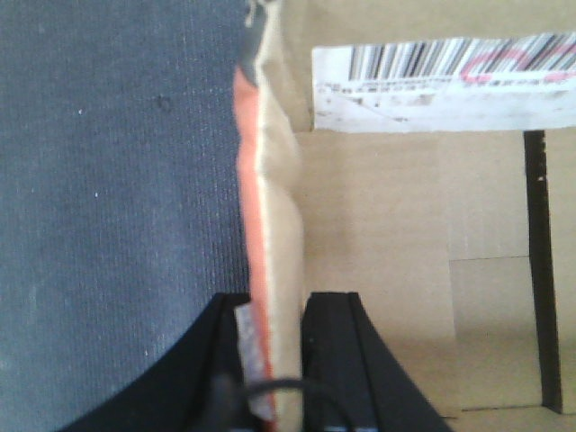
how far is it the box wall seen at 274,225 to the barcode label seen at 440,81
Report lengths in centimeters.
=> 8.3 cm
between the barcode label seen at 440,81 and the box wall seen at 274,225 which is further from camera
=> The barcode label
How far away does the spot at 333,401 sit from the point where this was shot in centimeters?
=> 6.8 cm
closer to camera: the spot at 38,197 or the spot at 342,353?
=> The spot at 342,353
